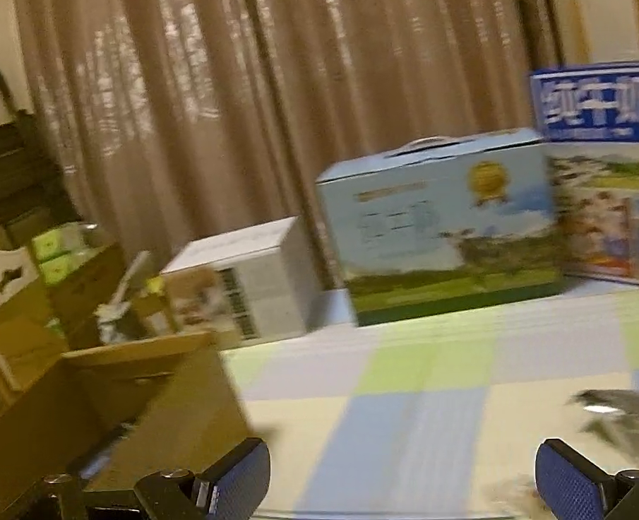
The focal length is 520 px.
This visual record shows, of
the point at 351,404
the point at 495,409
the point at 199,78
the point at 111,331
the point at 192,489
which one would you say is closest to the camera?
the point at 192,489

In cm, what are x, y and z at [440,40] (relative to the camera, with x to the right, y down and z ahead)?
(32.1, -63.3, 139.0)

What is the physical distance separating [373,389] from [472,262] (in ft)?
0.669

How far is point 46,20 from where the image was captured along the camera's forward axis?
5.746ft

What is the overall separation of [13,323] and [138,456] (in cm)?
109.2

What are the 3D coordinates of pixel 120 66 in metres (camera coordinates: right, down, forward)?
(-0.725, -0.696, 1.707)

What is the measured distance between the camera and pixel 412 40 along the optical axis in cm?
143.5

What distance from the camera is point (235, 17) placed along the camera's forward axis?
1.501 metres

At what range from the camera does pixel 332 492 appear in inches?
16.57

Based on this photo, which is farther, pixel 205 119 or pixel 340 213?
pixel 205 119

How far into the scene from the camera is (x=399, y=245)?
642 millimetres

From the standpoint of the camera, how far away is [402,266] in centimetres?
65.0

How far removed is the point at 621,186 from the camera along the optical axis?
0.548 meters

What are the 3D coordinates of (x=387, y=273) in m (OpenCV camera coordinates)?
(0.085, 0.016, 0.658)

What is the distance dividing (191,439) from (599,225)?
52.5 cm

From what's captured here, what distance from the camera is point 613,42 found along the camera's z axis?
2.270 ft

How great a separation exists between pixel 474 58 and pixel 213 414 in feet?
4.192

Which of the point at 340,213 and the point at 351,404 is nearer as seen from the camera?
the point at 351,404

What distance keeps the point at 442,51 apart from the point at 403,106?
21.4 cm

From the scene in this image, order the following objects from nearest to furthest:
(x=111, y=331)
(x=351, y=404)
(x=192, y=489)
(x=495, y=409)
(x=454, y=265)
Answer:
(x=192, y=489) < (x=495, y=409) < (x=351, y=404) < (x=454, y=265) < (x=111, y=331)

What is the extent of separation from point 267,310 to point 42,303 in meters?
1.097

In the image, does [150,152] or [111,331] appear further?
[150,152]

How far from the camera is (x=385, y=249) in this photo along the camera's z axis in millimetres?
647
